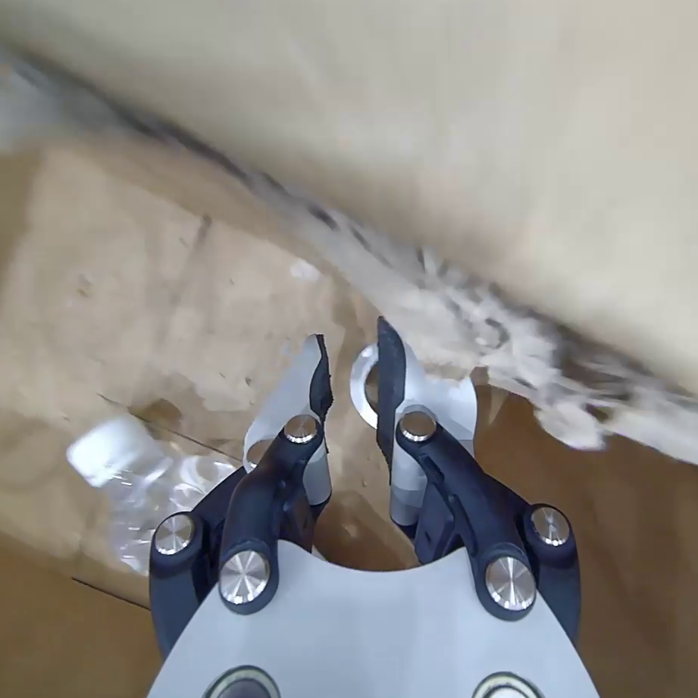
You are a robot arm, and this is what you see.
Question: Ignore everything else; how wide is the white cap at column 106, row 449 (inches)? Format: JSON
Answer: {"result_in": 0.8}

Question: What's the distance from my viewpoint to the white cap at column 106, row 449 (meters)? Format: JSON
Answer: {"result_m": 0.153}

